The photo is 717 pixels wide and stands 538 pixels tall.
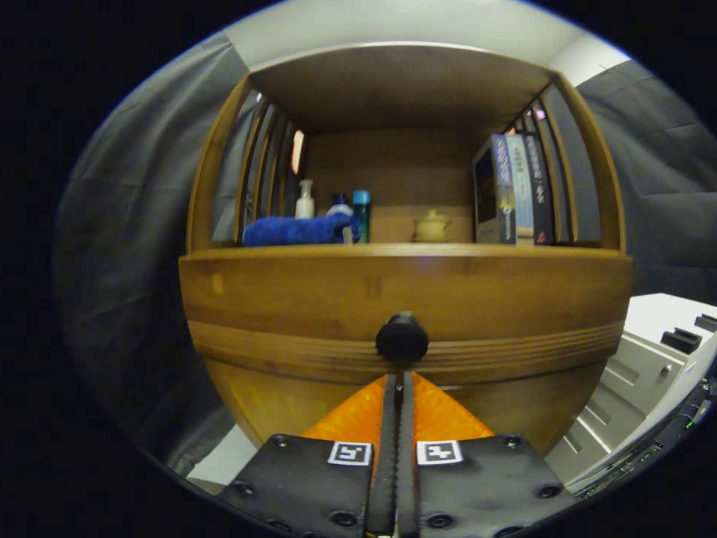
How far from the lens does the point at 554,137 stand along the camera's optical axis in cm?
27.1

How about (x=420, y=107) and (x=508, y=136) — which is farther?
(x=420, y=107)

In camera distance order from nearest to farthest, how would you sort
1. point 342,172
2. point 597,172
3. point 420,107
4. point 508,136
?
point 597,172, point 508,136, point 420,107, point 342,172

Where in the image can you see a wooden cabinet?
(405, 292)

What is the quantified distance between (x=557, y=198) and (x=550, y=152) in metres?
0.113

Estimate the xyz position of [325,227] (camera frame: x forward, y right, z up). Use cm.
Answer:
(36.6, -5.2, 7.2)

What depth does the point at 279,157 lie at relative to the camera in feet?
1.635

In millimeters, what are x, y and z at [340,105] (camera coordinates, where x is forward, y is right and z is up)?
(475, -69, 460)

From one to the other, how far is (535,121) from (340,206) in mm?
496

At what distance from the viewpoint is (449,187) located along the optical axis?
56.3 centimetres

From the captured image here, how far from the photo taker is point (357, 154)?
0.616 metres

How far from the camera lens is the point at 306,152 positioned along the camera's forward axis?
0.636 metres

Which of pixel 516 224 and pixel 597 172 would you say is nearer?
pixel 597 172

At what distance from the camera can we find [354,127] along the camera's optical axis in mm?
589

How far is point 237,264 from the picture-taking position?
0.200m

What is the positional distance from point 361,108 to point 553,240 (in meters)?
0.559

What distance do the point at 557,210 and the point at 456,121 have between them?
0.395m

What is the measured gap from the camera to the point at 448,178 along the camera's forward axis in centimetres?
56.3

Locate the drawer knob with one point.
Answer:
(402, 337)
